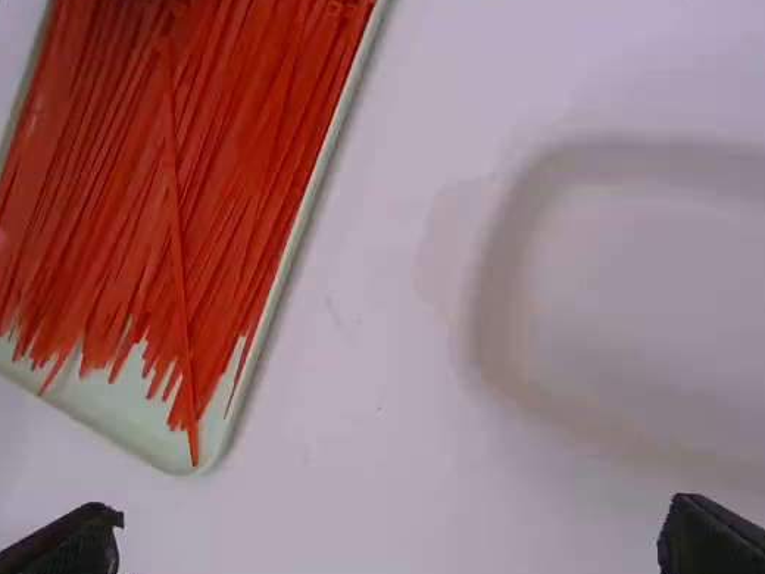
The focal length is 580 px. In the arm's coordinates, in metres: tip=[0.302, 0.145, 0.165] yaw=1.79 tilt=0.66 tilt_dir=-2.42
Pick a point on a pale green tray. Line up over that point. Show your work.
Pale green tray: pixel (116, 409)
Spot straight below the gripper: (539, 436)
Error right in the image ≈ -0.264 m
Error up in the image ≈ 0.012 m
Image right, in the arm's axes = (cos(yaw), sin(yaw)) = (cos(1.79), sin(1.79)) = (-0.217, 0.976)
Image up, in the arm's axes = (-sin(yaw), cos(yaw)) = (-0.976, -0.217)
Move = error right × image right + error up × image up = -0.264 × (-0.217, 0.976) + 0.012 × (-0.976, -0.217) = (0.046, -0.260) m
New position = tip + move = (0.302, 0.145) + (0.046, -0.260) = (0.348, -0.115) m
Length of the move = √(0.046² + (-0.260)²) = 0.264 m
Lined up to begin with (within 0.02 m)? 0.264 ≥ 0.02, so no
